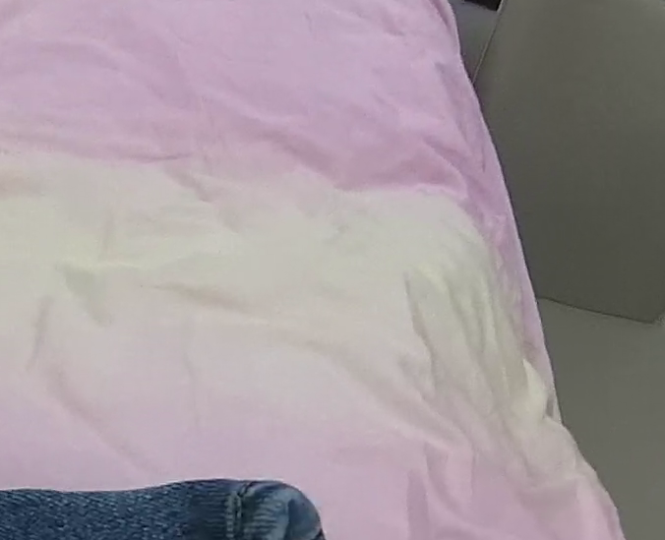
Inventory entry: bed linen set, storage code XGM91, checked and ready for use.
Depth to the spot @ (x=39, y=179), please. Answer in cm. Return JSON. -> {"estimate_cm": 39.0}
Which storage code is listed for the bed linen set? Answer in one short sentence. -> The storage code is XGM91.
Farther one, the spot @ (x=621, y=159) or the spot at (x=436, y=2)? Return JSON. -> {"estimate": "spot @ (x=621, y=159)"}
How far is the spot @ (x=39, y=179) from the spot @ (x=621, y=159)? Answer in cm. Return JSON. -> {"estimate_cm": 66.5}
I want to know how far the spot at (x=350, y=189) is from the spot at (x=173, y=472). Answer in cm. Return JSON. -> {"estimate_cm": 26.8}
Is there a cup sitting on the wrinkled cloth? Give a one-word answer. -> No
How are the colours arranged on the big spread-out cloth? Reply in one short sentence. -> It has broad bands of pink and pale cream that blend softly in places.
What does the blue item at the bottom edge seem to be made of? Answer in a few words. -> Blue denim fabric
